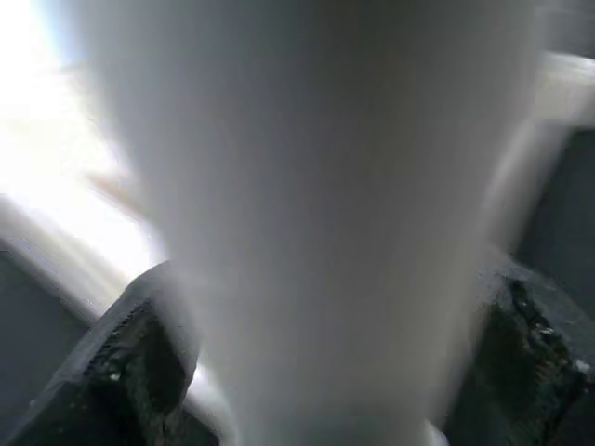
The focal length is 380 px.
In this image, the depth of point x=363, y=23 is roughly 6.8 cm.
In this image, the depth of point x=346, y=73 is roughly 7.0 cm.
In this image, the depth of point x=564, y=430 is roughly 6.1 cm.
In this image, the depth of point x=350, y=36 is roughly 6.8 cm.
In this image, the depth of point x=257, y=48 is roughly 7.1 cm.
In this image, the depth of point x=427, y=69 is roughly 7.1 cm.
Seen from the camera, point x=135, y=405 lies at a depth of 6.4 cm.
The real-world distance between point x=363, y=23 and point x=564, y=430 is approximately 7.6 cm.
